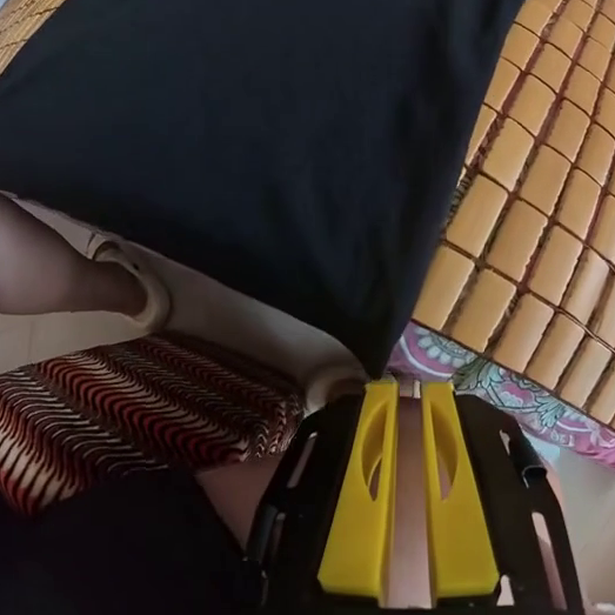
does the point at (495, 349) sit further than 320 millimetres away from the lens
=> No.
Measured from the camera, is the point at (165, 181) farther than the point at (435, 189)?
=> Yes.
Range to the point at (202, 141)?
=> 147 millimetres or so.
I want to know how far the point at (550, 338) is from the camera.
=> Approximately 123 millimetres.
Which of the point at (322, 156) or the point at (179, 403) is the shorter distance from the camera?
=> Closer: the point at (322, 156)
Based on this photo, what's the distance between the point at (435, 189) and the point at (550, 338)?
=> The distance is about 86 millimetres.
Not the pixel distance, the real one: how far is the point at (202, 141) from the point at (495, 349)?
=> Just about 166 millimetres.
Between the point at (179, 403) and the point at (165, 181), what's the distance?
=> Best guess: 257 millimetres.
